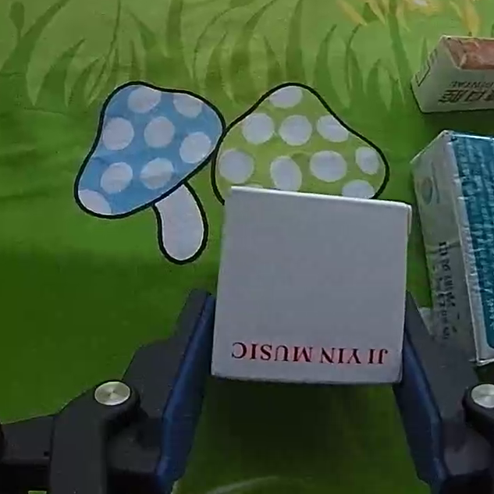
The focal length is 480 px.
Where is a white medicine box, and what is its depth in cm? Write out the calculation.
Pixel: (312, 269)
Opposite edges: (218, 281), (405, 296)
Size in the image = sqrt((405 - 218)^2 + (296 - 281)^2) = 188 px
Actual size ≈ 3.9 cm
Depth = focal length * actual size / size in the image = 480 * 3.9 / 188 = 10.0 cm
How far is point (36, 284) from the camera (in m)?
0.125
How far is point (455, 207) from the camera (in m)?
0.134
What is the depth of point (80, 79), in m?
0.158
